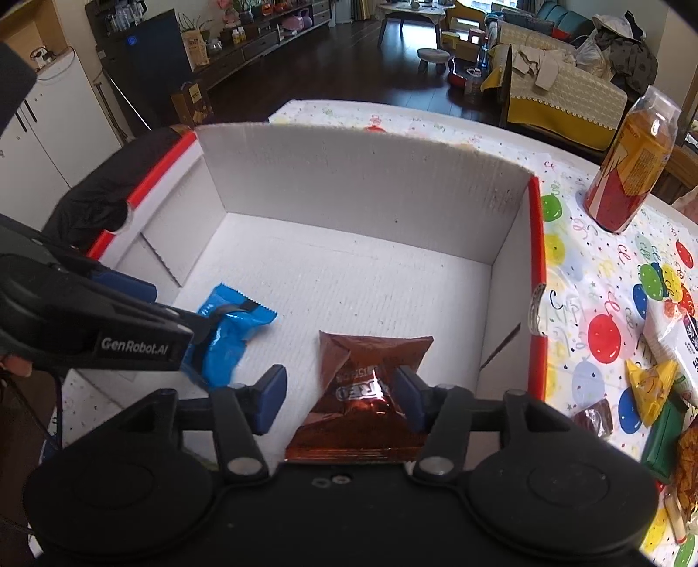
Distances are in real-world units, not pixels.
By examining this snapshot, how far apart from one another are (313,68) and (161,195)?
2.74m

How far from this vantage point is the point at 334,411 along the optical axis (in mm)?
175

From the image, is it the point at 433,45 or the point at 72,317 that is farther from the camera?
the point at 433,45

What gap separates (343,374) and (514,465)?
0.14 m

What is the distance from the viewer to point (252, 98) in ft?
6.53

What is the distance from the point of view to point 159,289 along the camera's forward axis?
9.96 inches

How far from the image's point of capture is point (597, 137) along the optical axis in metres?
1.24

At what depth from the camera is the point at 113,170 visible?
0.38 meters

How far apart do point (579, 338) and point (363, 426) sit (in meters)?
0.21

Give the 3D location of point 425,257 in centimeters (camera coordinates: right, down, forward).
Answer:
(7.3, -3.5, 28.0)

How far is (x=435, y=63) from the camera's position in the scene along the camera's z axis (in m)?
2.18

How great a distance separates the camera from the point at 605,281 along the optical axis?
256 millimetres

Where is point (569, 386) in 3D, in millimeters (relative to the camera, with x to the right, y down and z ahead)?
(185, 73, 211)

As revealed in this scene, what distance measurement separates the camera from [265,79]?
218.2cm

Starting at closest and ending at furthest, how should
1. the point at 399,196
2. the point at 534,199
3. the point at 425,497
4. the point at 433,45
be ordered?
the point at 425,497 < the point at 534,199 < the point at 399,196 < the point at 433,45

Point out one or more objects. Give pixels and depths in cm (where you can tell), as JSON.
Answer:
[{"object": "tall yellow-and-red jar", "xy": [628, 165]}, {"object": "balloon-print tablecloth", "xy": [588, 279], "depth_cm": 25.8}, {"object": "blue packet", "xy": [230, 331], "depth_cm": 22.3}, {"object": "brown packet", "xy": [366, 387], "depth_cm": 17.4}]

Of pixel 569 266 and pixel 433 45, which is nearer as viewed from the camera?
pixel 569 266

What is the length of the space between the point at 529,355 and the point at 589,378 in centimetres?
15.0
